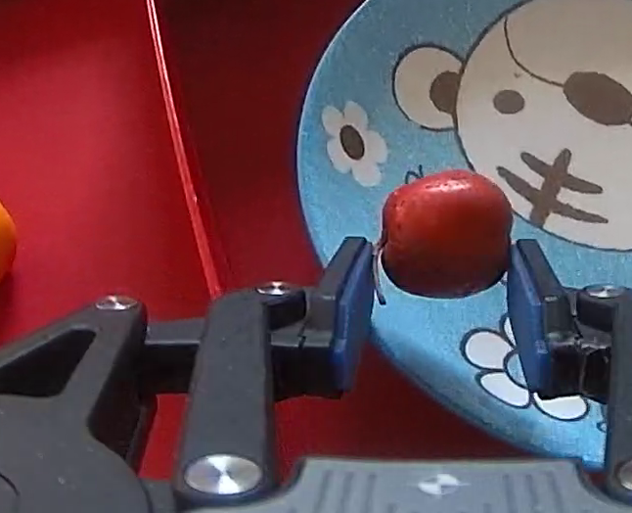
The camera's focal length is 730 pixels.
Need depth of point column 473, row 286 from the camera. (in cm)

15.2

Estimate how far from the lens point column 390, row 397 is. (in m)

0.194

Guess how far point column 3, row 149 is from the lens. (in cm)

24.9

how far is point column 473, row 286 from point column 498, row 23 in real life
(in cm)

13.3

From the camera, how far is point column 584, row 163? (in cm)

22.1

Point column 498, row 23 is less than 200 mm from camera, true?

Nope.

